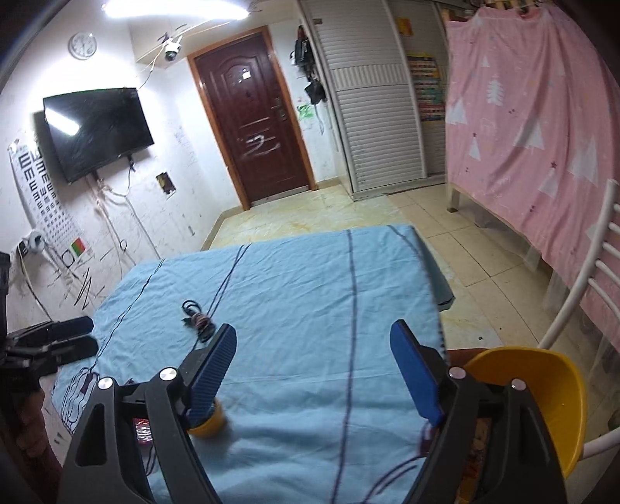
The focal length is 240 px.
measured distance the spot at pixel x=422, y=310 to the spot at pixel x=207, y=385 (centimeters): 18
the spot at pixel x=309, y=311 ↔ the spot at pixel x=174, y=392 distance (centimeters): 17
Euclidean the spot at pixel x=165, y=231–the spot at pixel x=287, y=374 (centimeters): 177
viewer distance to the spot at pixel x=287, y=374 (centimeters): 18
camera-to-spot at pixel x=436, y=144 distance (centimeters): 185
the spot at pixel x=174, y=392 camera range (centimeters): 6
